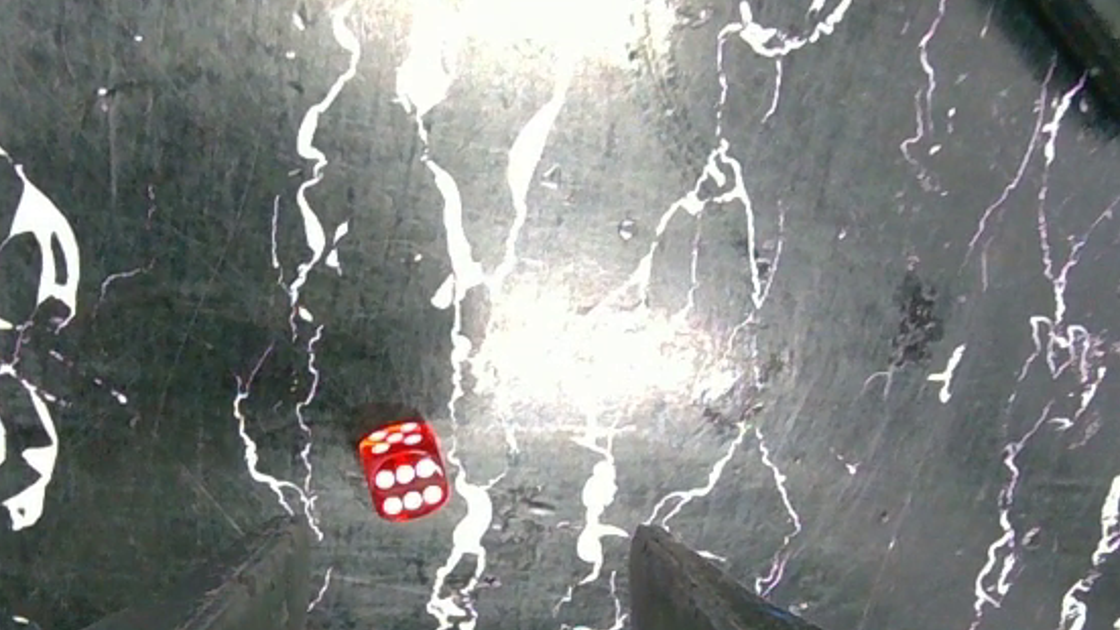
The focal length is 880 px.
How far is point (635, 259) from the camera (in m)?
0.209
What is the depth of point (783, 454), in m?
0.237
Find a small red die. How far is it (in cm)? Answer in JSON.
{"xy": [401, 448], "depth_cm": 20.0}
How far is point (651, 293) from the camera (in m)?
0.213
